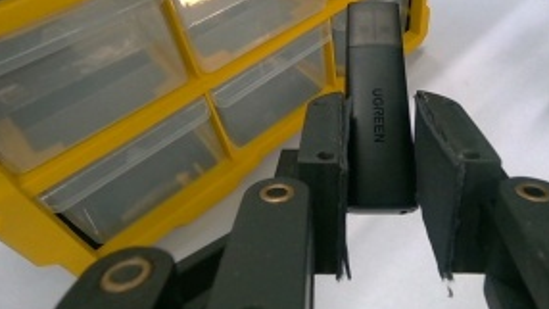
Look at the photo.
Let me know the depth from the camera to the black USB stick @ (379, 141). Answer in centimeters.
9.3 cm

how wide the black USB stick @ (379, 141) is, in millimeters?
13 mm

